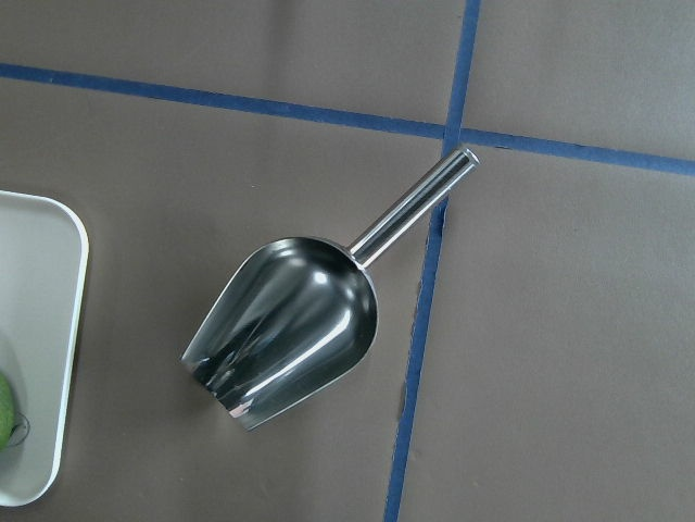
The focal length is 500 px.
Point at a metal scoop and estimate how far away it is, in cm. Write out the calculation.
Position in the image: (288, 333)
Edge pixels: (216, 397), (465, 148)
Span in the image = √((465 - 216)² + (397 - 148)²) = 352 px
Real span ≈ 23.6 cm
Distance = focal length · real span / span in the image = 500 · 23.6 / 352 = 33.5 cm
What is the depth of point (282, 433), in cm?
36.8
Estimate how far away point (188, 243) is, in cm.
36.3
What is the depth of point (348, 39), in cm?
35.3
